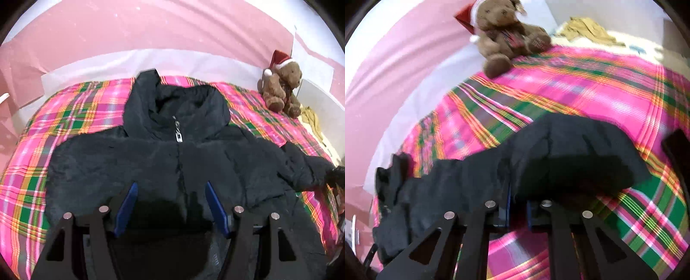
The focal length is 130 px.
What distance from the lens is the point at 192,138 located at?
258 millimetres

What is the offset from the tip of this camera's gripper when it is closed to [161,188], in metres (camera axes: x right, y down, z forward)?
(-0.011, 0.015, 0.025)

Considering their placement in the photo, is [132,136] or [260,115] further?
[260,115]

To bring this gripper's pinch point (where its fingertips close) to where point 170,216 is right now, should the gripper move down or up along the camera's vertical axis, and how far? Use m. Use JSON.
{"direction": "down", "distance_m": 0.042}

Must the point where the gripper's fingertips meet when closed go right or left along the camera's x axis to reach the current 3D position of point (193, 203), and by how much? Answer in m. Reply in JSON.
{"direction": "right", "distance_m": 0.027}

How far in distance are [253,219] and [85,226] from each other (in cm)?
10.1

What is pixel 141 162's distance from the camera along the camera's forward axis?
0.17 m

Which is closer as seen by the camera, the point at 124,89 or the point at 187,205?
the point at 187,205

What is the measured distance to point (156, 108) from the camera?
277 millimetres

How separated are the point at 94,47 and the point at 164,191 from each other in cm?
69.2

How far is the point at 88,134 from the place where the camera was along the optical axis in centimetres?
18.9

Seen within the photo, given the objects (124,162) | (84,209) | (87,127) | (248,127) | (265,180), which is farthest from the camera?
(248,127)

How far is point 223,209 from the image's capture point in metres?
0.07

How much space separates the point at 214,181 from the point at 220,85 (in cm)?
64.4

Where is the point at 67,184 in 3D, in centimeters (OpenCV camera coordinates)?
(-14.0, 5.0, 13.5)

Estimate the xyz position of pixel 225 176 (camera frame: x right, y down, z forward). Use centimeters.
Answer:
(8.1, 4.2, 18.2)

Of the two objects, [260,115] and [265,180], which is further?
[260,115]

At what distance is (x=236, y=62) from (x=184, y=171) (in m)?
0.76

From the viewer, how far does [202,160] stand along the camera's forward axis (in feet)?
0.65

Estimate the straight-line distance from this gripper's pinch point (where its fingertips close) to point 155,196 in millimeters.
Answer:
33

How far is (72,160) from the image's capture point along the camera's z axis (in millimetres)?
157

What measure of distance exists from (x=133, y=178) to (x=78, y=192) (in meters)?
0.08

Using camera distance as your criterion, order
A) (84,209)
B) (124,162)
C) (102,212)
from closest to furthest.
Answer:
(102,212) → (84,209) → (124,162)

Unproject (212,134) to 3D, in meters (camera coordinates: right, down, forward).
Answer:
(0.087, -0.027, 0.265)

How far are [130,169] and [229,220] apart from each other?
0.14m

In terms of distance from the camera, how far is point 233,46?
512 millimetres

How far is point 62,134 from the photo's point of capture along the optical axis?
0.27m
